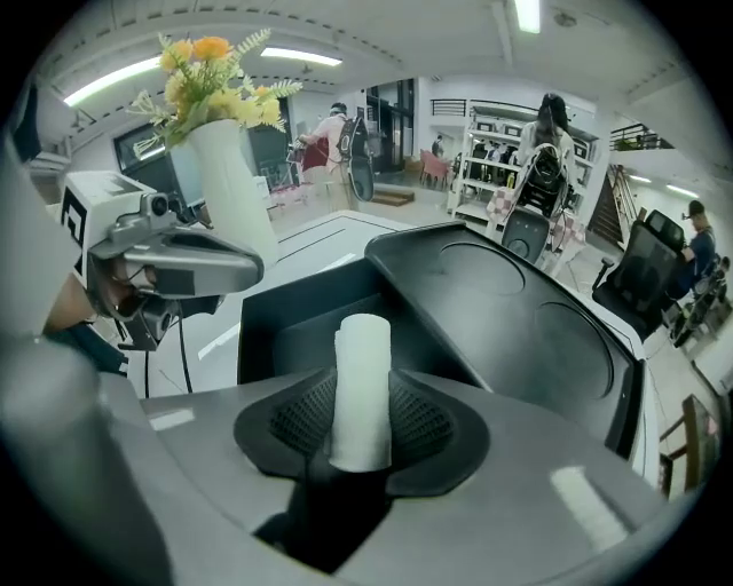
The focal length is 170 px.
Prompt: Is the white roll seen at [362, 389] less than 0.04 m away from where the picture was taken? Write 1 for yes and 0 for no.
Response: 0

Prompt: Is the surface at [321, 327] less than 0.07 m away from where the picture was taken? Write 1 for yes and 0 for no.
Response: 0

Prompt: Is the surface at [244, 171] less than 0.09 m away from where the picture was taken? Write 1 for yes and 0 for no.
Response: 0

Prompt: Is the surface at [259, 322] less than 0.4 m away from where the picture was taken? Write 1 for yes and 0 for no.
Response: 1

